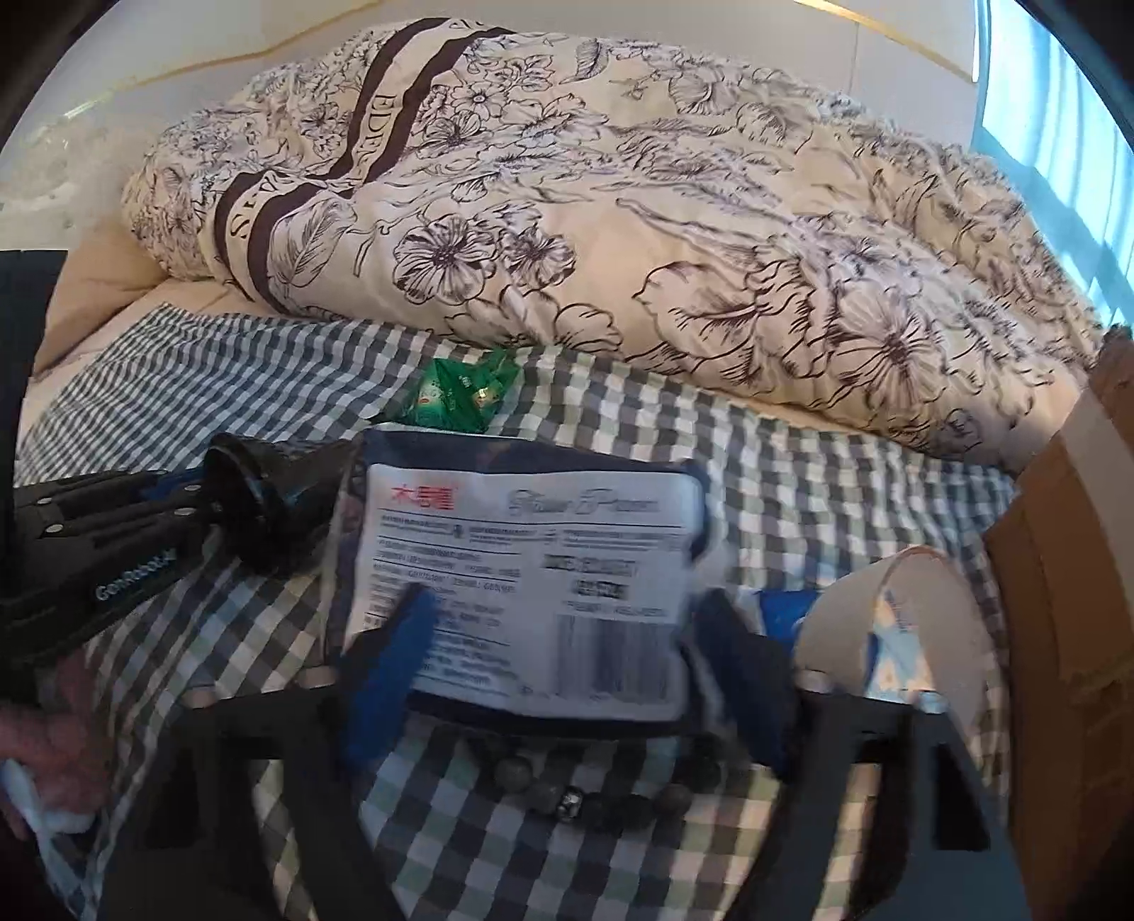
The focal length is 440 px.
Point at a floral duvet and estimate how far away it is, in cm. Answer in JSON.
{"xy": [714, 222], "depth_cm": 21.7}
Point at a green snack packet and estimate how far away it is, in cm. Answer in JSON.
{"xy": [458, 397], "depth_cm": 19.3}
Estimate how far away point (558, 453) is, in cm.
11.2
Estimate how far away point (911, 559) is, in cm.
10.6
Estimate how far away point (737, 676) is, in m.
0.075
